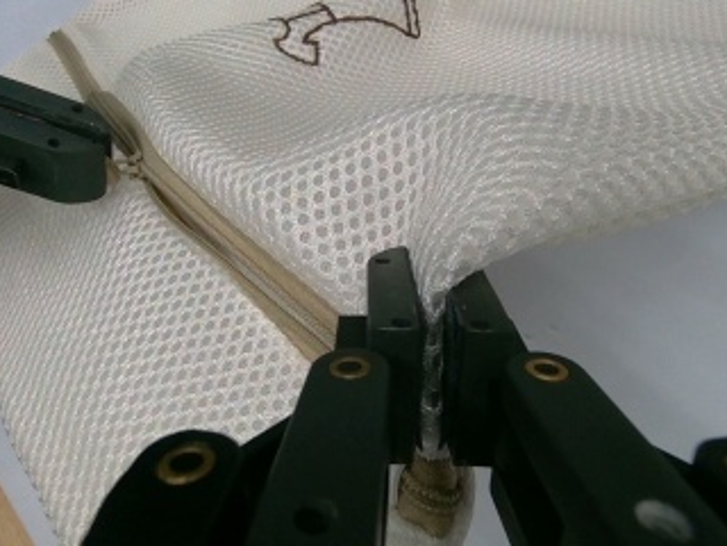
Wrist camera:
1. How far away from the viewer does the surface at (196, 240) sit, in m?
0.16
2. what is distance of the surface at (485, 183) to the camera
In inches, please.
4
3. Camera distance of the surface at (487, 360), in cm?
8
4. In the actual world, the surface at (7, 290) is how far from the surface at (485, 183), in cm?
18
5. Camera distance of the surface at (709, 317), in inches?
7
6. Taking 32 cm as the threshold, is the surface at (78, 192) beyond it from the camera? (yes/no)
no
